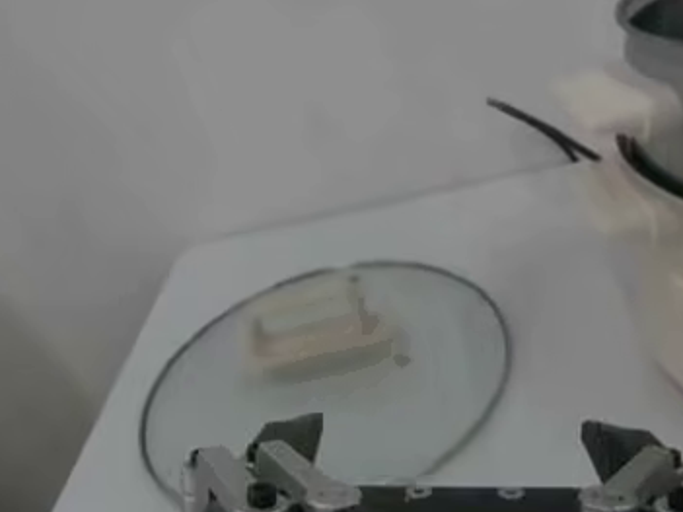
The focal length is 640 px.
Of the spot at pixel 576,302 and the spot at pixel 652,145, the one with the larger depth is the spot at pixel 576,302.
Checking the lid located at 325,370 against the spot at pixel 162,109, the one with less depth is the lid located at 325,370.
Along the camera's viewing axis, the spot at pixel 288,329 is 0.469 m out.
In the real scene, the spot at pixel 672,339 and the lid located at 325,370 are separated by 0.238 m, point to point.
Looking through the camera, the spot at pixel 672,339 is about 0.349 m away.
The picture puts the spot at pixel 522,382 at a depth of 0.404 m.
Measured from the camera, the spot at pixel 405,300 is 0.519 m away.
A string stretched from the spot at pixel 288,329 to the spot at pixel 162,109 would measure 0.300 m.
